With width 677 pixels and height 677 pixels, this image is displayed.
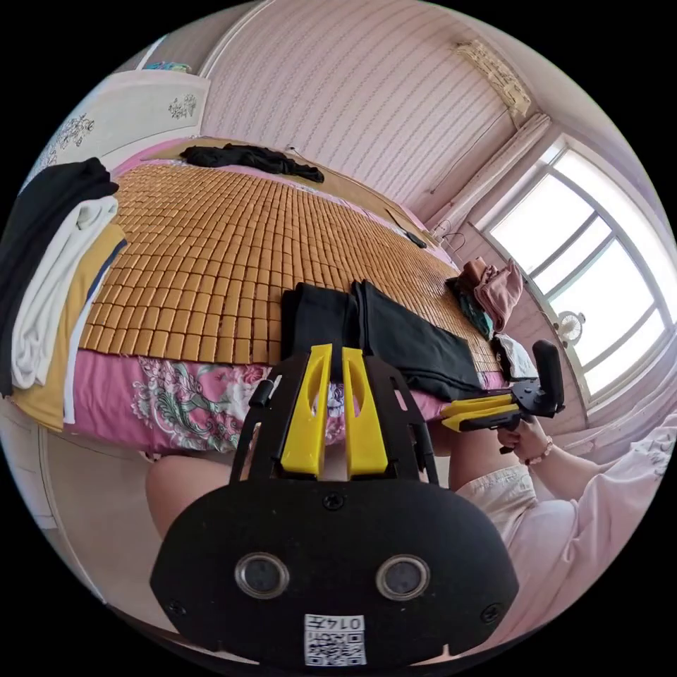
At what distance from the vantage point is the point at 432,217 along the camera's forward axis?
2.01 metres

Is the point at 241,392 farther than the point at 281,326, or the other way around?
the point at 281,326

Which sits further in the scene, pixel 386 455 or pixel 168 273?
pixel 168 273

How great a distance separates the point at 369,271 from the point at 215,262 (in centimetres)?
44.4

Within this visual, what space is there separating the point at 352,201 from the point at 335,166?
3.221ft

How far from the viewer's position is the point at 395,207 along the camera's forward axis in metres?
1.56

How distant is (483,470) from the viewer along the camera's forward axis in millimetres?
313

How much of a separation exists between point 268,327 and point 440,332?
52.4cm

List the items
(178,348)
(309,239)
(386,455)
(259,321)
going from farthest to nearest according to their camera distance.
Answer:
(309,239) > (259,321) > (178,348) > (386,455)

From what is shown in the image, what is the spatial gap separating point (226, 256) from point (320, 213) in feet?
1.65

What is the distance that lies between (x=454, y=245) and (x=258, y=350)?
2.54m

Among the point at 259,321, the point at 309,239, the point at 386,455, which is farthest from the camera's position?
the point at 309,239

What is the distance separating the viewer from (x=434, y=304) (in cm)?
72.9

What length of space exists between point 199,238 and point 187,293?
0.17 metres

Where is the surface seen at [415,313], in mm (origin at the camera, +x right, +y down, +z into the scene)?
(222, -96, 572)

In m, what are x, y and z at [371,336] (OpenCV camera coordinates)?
(0.062, -0.018, 0.413)

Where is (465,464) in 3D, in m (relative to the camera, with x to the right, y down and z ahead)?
(0.289, 0.278, 0.362)

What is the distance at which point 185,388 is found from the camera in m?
0.21

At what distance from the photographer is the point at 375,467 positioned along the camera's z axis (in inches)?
2.38

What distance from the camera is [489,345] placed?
33.99 inches

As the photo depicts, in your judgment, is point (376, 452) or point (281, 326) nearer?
point (376, 452)

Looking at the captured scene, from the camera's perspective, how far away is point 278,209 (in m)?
0.54

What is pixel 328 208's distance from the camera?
0.76 m
